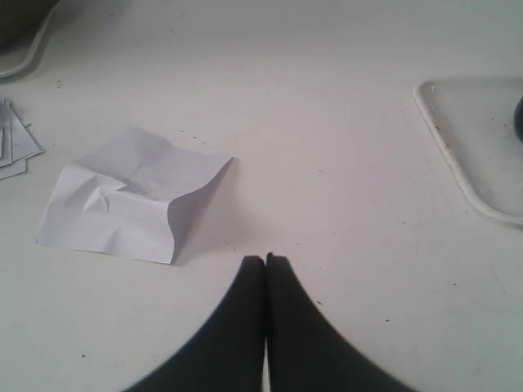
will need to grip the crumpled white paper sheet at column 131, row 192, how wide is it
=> 11.1 cm.
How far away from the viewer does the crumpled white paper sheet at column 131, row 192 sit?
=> 29.4 cm.
